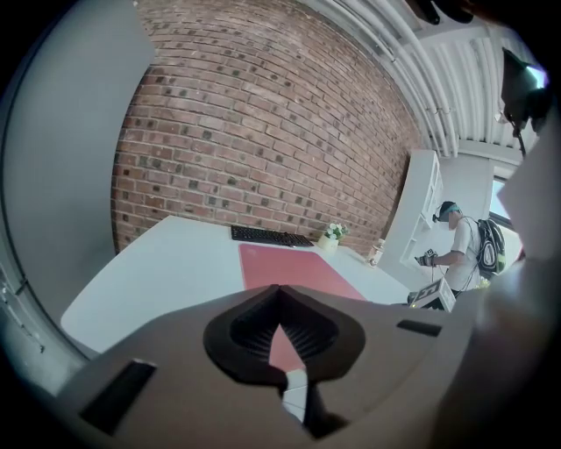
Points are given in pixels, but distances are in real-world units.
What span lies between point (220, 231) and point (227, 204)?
144 mm

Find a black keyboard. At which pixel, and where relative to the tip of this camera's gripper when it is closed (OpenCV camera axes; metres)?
(270, 235), offset (-0.051, 0.010, 0.548)

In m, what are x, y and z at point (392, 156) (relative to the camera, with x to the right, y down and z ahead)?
(1.057, -0.621, 0.934)

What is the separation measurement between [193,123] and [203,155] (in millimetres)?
162

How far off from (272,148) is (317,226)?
0.559 metres

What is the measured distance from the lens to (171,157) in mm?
461

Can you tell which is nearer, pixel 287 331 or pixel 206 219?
pixel 287 331

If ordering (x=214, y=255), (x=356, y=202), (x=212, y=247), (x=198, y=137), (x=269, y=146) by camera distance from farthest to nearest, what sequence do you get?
(x=356, y=202) → (x=269, y=146) → (x=198, y=137) → (x=212, y=247) → (x=214, y=255)

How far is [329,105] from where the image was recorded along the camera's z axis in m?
0.609

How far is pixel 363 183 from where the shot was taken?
89.8 cm

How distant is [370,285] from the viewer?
0.479 m

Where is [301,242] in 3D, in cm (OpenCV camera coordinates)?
(12.4, 10.5, 70.0)

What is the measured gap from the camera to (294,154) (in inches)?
25.78

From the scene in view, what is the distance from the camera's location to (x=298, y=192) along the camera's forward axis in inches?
29.02

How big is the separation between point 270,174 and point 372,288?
71.1cm

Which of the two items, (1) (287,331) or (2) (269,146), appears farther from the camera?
(2) (269,146)

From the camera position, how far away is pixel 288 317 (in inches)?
3.51

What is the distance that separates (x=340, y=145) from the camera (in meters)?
0.724
